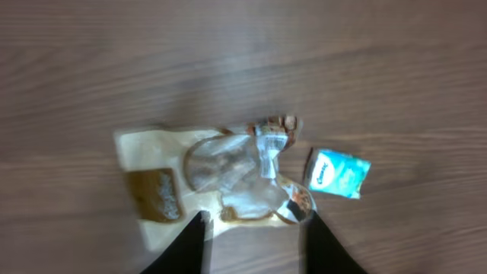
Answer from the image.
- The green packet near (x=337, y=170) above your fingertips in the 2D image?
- Yes.
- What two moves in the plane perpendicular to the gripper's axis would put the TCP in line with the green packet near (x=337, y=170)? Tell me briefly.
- Go 11.8cm right and 10.3cm down.
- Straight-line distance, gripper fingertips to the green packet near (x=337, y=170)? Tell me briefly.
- Roughly 24.8cm.
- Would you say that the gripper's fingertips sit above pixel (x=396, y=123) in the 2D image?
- No.
